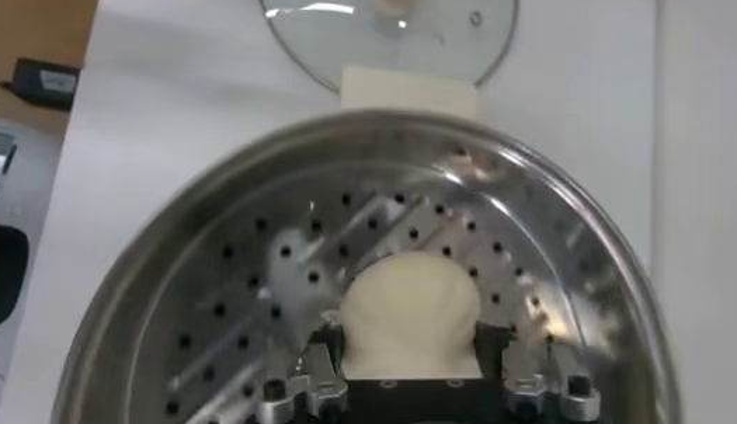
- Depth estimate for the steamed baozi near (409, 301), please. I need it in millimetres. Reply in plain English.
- Along the camera's viewing axis, the steamed baozi near (409, 301) is 219 millimetres out.
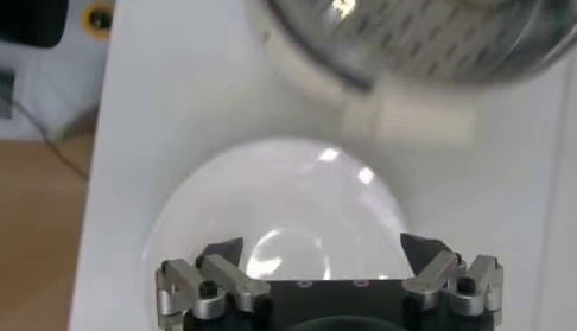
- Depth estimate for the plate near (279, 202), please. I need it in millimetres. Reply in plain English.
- Along the camera's viewing axis, the plate near (279, 202) is 460 millimetres out.
